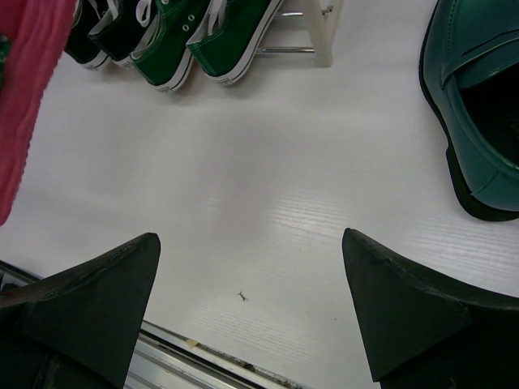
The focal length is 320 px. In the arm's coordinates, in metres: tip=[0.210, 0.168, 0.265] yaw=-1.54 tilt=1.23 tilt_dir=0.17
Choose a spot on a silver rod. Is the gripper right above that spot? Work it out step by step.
Silver rod: at (262, 50)
Where the gripper would land: (336, 276)
Error right in the image ≈ -0.071 m
Error up in the image ≈ 0.318 m
Image right, in the arm's axes = (cos(yaw), sin(yaw)) = (cos(-1.54), sin(-1.54)) = (0.031, -1.000)
Image up, in the arm's axes = (-sin(yaw), cos(yaw)) = (1.000, 0.031)
Move = error right × image right + error up × image up = -0.071 × (0.031, -1.000) + 0.318 × (1.000, 0.031) = (0.316, 0.081) m
Goal = tip + move = (0.210, 0.168) + (0.316, 0.081) = (0.526, 0.249) m
Distance to move = √(0.316² + 0.081²) = 0.326 m
Lined up (within 0.02 m)? 0.326 ≥ 0.02, so no
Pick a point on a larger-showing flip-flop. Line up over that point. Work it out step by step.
Larger-showing flip-flop: at (36, 26)
Where the gripper would land: (336, 276)
Error right in the image ≈ -0.144 m
Error up in the image ≈ 0.154 m
Image right, in the arm's axes = (cos(yaw), sin(yaw)) = (cos(-1.54), sin(-1.54)) = (0.031, -1.000)
Image up, in the arm's axes = (-sin(yaw), cos(yaw)) = (1.000, 0.031)
Move = error right × image right + error up × image up = -0.144 × (0.031, -1.000) + 0.154 × (1.000, 0.031) = (0.150, 0.149) m
Goal = tip + move = (0.210, 0.168) + (0.150, 0.149) = (0.360, 0.317) m
Distance to move = √(0.150² + 0.149²) = 0.211 m
Lined up to begin with (within 0.02 m)? 0.211 ≥ 0.02, so no
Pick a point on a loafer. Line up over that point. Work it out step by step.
Loafer: at (469, 58)
Where the gripper would land: (336, 276)
Error right in the image ≈ 0.155 m
Error up in the image ≈ 0.186 m
Image right, in the arm's axes = (cos(yaw), sin(yaw)) = (cos(-1.54), sin(-1.54)) = (0.031, -1.000)
Image up, in the arm's axes = (-sin(yaw), cos(yaw)) = (1.000, 0.031)
Move = error right × image right + error up × image up = 0.155 × (0.031, -1.000) + 0.186 × (1.000, 0.031) = (0.191, -0.149) m
Goal = tip + move = (0.210, 0.168) + (0.191, -0.149) = (0.401, 0.019) m
Distance to move = √(0.191² + (-0.149)²) = 0.242 m
Lined up to begin with (within 0.02 m)? 0.242 ≥ 0.02, so no
